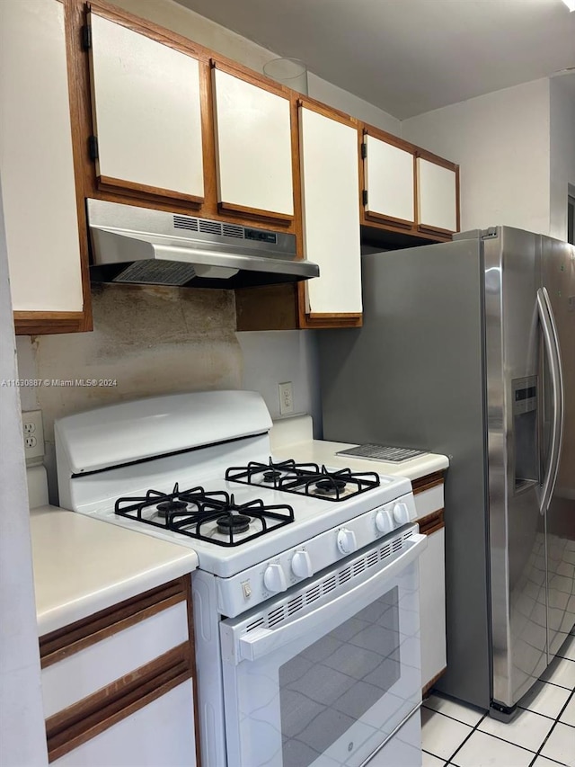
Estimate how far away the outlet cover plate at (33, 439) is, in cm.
159.1
